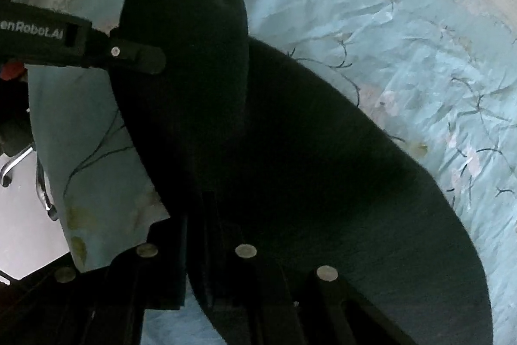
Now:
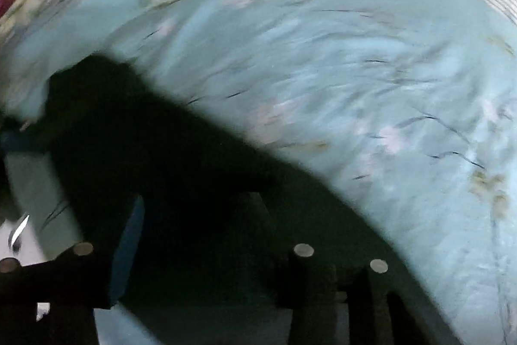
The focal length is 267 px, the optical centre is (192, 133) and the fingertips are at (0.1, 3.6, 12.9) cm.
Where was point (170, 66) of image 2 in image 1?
[263, 17]
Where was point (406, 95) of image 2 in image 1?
[483, 124]
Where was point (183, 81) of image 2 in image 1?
[279, 36]
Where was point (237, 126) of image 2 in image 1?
[351, 101]
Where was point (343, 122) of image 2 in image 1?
[438, 131]
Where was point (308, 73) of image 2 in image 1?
[406, 70]
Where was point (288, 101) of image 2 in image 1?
[391, 92]
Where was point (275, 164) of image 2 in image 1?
[400, 153]
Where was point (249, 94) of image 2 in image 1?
[354, 71]
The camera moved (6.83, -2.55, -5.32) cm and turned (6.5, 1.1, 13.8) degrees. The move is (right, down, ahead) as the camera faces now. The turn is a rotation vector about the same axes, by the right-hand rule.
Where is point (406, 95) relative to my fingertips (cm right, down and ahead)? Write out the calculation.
Same point in image 1: (483, 124)
Lens distortion: too large to triangulate
Depth ≈ 21.3 cm
Right of the camera ≈ 22.7 cm
Down from the camera ≈ -3.9 cm
Offset = (right, down, depth) − fingertips = (22.7, -3.9, 21.3) − (0.1, 3.6, 12.9) = (22.6, -7.5, 8.4) cm
Would closing now pinch that exact spot? no
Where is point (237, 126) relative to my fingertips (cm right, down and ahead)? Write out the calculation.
Same point in image 1: (351, 101)
Lens distortion: too large to triangulate
Depth ≈ 24.1 cm
Right of the camera = (x − centre x) × depth / focal length = (237 − 192) × 24.1 / 267 = 4.1 cm
Down from the camera = (y − centre y) × depth / focal length = (126 − 133) × 24.1 / 267 = -0.6 cm
Offset = (right, down, depth) − fingertips = (4.1, -0.6, 24.1) − (0.1, 3.6, 12.9) = (4.0, -4.2, 11.2) cm
Would closing now pinch that exact spot? no
